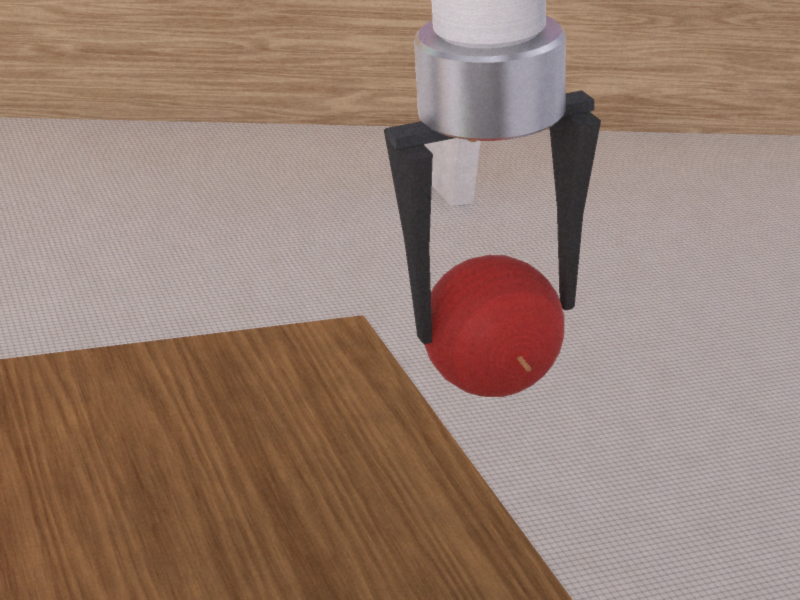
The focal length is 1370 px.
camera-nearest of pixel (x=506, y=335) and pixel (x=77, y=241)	Pixel (x=506, y=335).
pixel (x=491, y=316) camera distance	62.9 cm.
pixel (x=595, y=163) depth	363.3 cm.
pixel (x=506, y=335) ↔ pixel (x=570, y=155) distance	8.7 cm.
